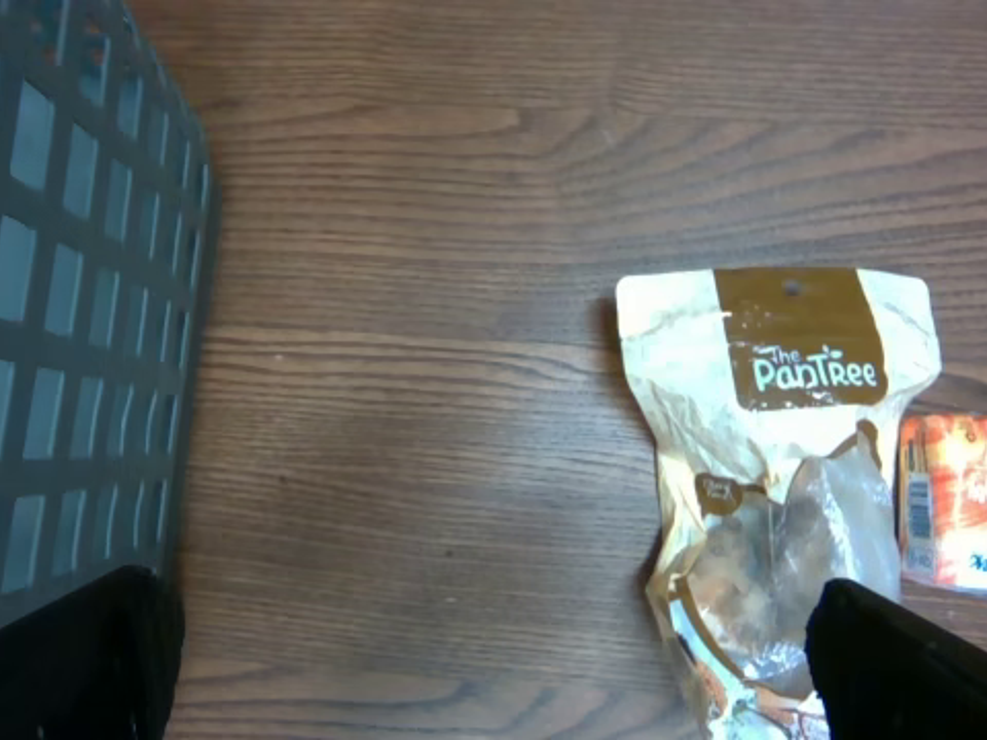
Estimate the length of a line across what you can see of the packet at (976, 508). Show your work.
Actual span ≈ 7.5 cm
Edges: (976, 418), (976, 590)
Span in pixels = 590 − 418 = 172 px
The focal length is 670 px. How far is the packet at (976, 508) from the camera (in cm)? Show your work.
Depth = focal length × actual span / span in pixels = 670 × 7.5 / 172 = 29.2 cm
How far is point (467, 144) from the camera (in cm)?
34.5
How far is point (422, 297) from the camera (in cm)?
33.6
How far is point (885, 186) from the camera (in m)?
0.337
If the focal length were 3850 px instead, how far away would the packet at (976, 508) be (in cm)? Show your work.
Depth = focal length × actual span / span in pixels = 3850 × 7.5 / 172 = 167.9 cm
